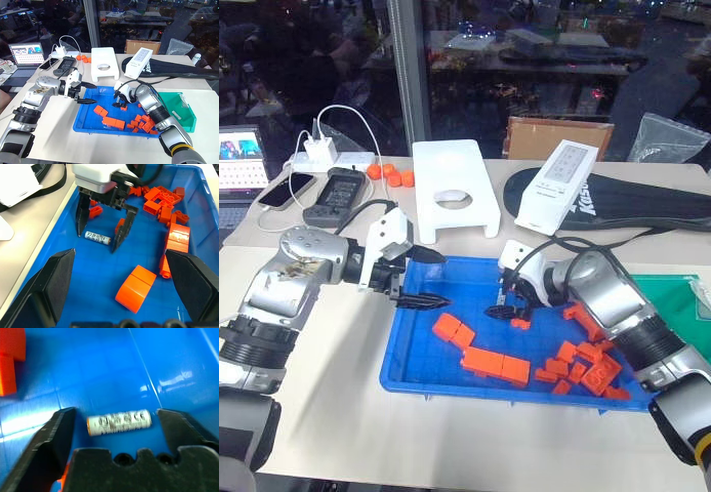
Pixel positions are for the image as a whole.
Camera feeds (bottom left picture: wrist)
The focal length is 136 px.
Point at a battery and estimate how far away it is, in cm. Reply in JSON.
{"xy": [119, 422], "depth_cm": 9.9}
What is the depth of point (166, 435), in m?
0.09
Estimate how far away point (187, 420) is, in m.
0.07
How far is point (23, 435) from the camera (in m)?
0.10
